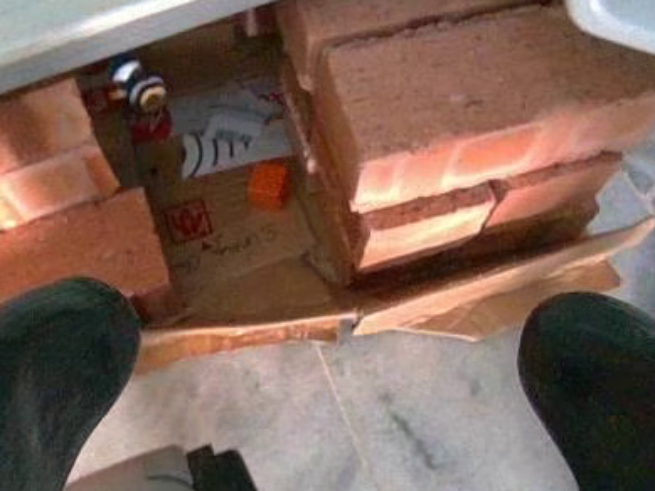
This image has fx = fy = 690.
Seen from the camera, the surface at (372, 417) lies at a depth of 22.5 inches.
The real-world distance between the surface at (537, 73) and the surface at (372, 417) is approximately 11.6 inches.
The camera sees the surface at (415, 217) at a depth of 19.2 inches.
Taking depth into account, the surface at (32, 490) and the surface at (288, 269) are 21.2 inches apart.
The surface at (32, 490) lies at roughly 2.8 inches from the camera.
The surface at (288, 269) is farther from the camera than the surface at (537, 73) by 6.2 inches.
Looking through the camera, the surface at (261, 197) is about 25.0 inches away.
